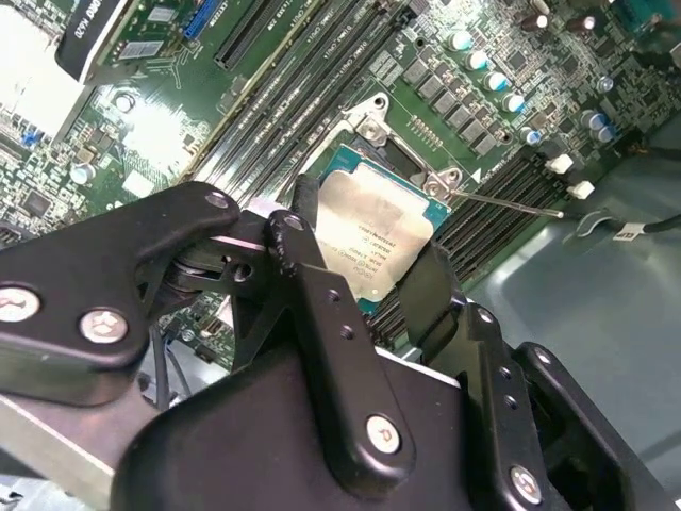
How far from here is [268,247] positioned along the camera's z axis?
10.5 centimetres

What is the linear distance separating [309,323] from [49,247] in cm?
4.4

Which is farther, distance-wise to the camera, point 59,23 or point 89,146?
point 89,146

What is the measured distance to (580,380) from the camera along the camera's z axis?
0.570 feet

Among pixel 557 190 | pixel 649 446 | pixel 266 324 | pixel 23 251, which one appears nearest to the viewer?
pixel 23 251

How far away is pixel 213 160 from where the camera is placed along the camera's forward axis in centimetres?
21.7

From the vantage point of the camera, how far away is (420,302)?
13.8 centimetres

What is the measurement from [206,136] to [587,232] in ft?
0.664

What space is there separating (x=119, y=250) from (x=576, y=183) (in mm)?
216

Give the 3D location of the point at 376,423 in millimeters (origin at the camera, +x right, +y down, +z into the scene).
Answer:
(6, 25, 62)

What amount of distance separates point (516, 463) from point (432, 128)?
0.177 metres

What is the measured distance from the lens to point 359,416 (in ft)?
0.202

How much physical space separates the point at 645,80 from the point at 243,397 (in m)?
0.247

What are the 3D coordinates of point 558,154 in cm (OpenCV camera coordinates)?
(10.9, -4.9, 20.8)

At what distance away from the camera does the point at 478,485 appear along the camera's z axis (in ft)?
0.219

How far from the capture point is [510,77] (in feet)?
0.674

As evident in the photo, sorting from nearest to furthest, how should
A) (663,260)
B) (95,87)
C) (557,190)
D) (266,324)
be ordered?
(266,324) < (663,260) < (95,87) < (557,190)

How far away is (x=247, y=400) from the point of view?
63 mm

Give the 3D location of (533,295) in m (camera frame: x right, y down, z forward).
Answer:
(0.104, 0.023, 0.224)

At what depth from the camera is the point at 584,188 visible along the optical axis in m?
0.214

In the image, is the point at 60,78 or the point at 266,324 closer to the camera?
the point at 266,324

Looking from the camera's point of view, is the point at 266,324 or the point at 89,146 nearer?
the point at 266,324

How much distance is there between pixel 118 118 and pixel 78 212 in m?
0.060
